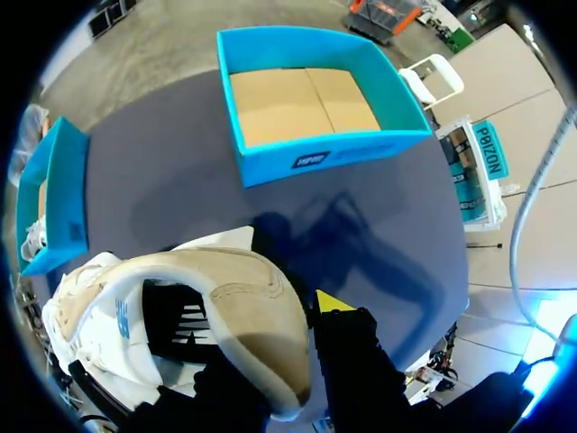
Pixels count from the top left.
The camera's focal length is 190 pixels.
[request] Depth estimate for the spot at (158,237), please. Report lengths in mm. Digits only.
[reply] 272
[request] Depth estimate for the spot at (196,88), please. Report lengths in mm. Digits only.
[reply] 308
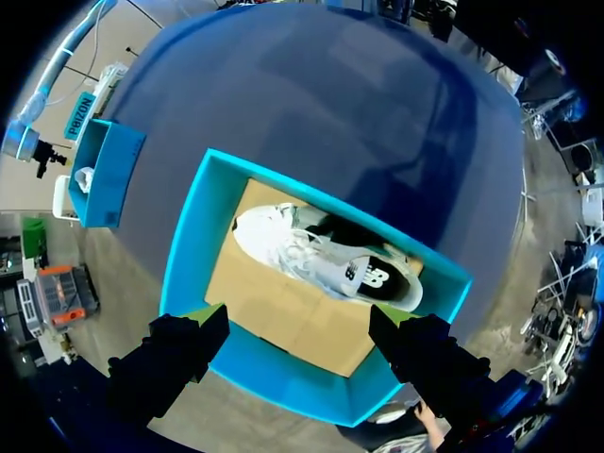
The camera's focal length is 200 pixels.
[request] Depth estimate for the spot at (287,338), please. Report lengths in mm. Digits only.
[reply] 350
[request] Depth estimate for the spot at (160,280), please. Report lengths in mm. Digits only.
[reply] 408
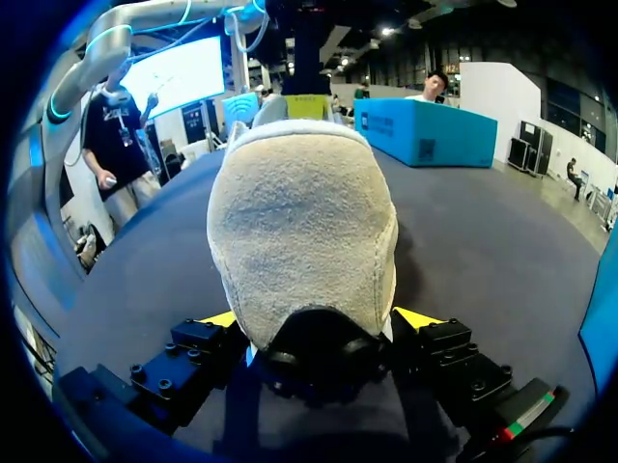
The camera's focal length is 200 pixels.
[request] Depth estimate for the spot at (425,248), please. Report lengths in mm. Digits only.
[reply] 179
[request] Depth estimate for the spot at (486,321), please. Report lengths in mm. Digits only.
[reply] 106
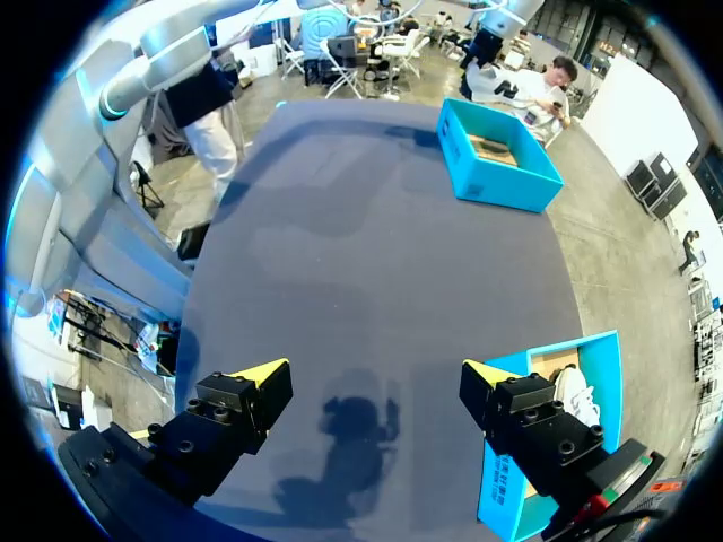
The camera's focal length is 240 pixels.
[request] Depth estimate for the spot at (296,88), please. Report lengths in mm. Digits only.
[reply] 2457
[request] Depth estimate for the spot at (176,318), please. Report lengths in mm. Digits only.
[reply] 707
